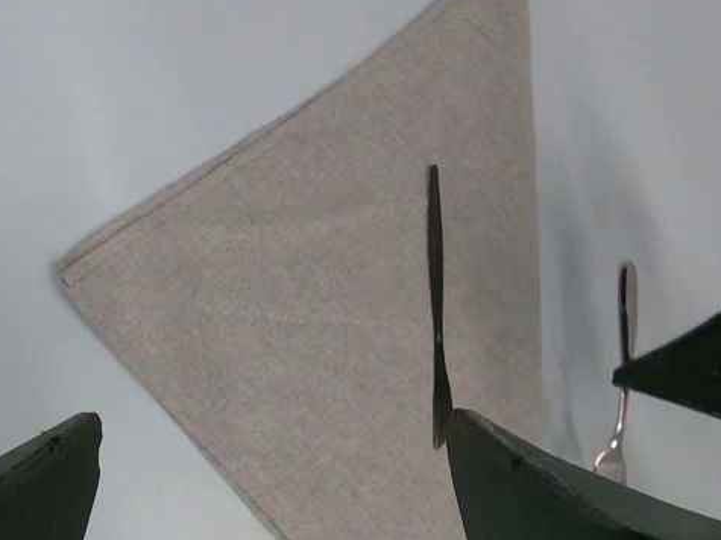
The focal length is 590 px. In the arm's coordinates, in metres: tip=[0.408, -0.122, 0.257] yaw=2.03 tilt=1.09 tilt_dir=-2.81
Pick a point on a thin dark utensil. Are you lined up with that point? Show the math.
Thin dark utensil: pixel (437, 322)
Going straight down, the gripper lands at: (192, 454)
Error right in the image ~ 0.178 m
Error up in the image ~ 0.096 m
Image right, in the arm's axes = (cos(yaw), sin(yaw)) = (cos(2.03), sin(2.03)) = (-0.443, 0.896)
Image up, in the arm's axes = (-sin(yaw), cos(yaw)) = (-0.896, -0.443)
Move = error right * image right + error up * image up = 0.178 * (-0.443, 0.896) + 0.096 * (-0.896, -0.443) = (-0.165, 0.117) m
Goal = tip + move = (0.408, -0.122) + (-0.165, 0.117) = (0.243, -0.005) m
Distance to move = sqrt((-0.165)**2 + 0.117**2) = 0.202 m
Lined up (within 0.02 m)? 0.202 >= 0.02, so no
